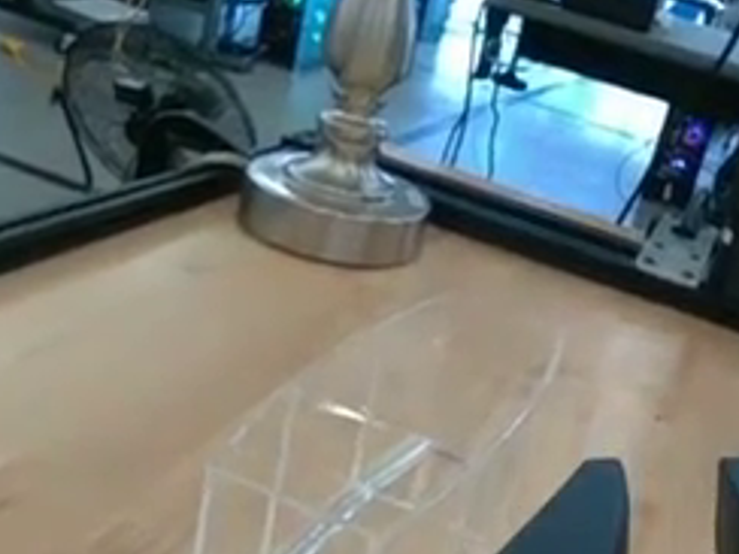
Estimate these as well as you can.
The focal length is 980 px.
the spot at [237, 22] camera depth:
4.501 meters
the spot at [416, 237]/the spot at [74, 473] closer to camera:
the spot at [74, 473]
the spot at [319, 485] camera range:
0.417 meters
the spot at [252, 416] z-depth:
0.457 meters
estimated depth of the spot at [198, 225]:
0.666 meters
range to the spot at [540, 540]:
0.081 meters
